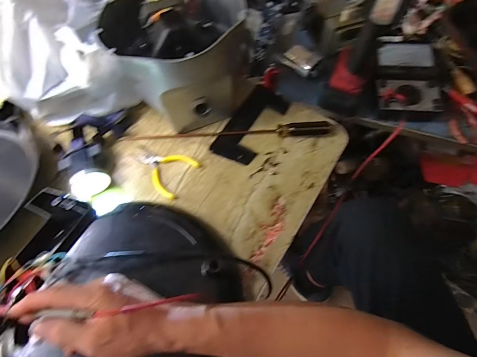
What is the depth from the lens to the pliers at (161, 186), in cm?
50.9
